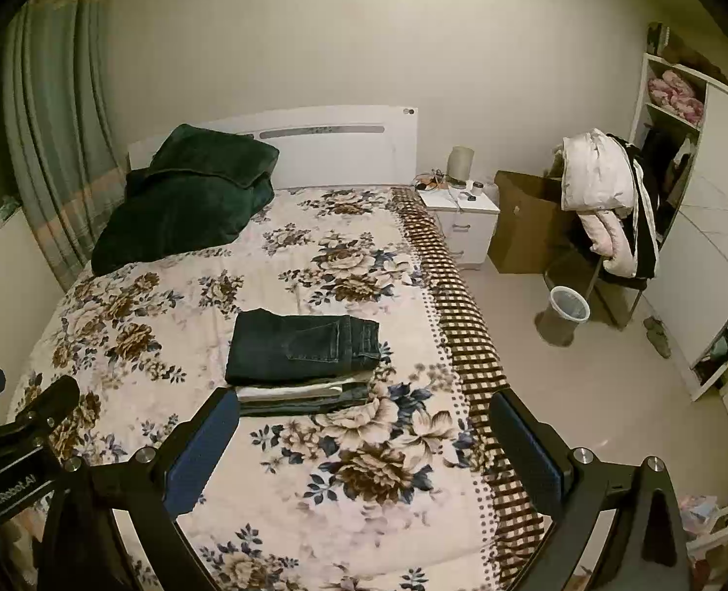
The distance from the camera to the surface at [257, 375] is 2 feet.
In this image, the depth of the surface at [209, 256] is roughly 4 feet.
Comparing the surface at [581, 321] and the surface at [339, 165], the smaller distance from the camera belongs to the surface at [581, 321].
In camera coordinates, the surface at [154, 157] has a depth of 5 feet.
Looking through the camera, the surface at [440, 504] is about 2 feet away.
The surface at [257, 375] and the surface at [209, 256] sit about 3 feet from each other.
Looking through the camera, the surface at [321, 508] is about 2 feet away.
